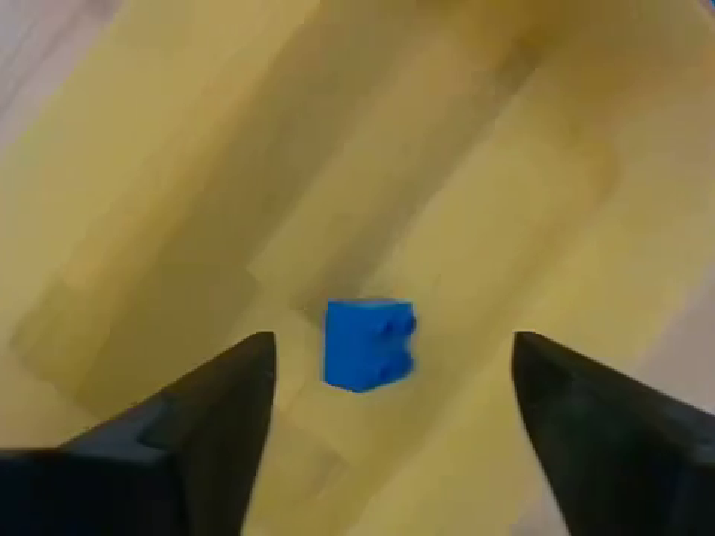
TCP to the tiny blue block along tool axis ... 66 millimetres
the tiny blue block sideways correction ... left: 6 millimetres
